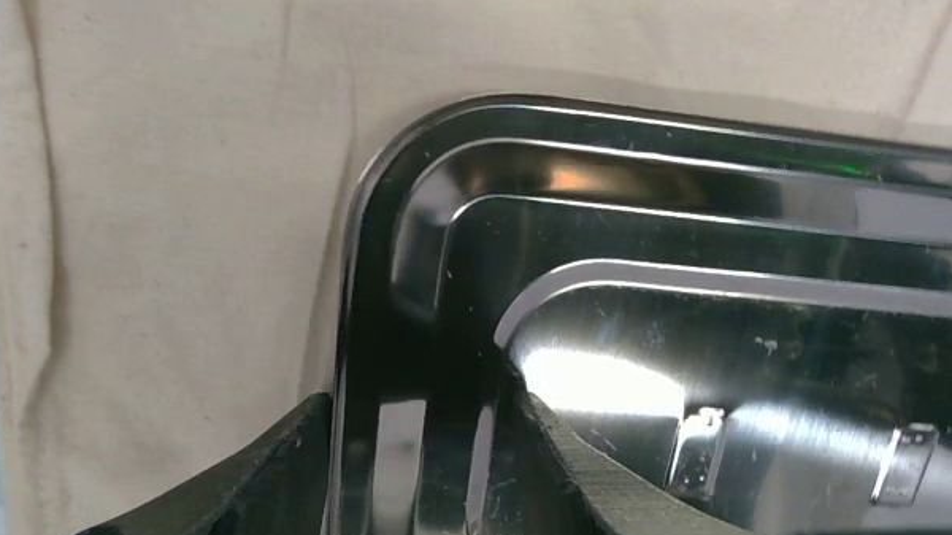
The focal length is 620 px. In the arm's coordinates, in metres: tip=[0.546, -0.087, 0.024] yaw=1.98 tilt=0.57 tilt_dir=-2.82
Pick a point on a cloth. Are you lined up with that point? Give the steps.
Cloth: at (192, 70)
Spot straight below the gripper: (425, 399)
Offset right in the image ≈ -0.047 m
Offset up in the image ≈ 0.074 m
Image right, in the arm's axes = (cos(yaw), sin(yaw)) = (cos(1.98), sin(1.98)) = (-0.398, 0.917)
Image up, in the arm's axes = (-sin(yaw), cos(yaw)) = (-0.917, -0.398)
Move = offset right · image right + offset up · image up = -0.047 · (-0.398, 0.917) + 0.074 · (-0.917, -0.398) = (-0.049, -0.073) m
Target = tip + move = (0.546, -0.087) + (-0.049, -0.073) = (0.497, -0.160) m
Length of the move = √((-0.049)² + (-0.073)²) = 0.088 m
Lined up (within 0.02 m)? 0.088 ≥ 0.02, so no
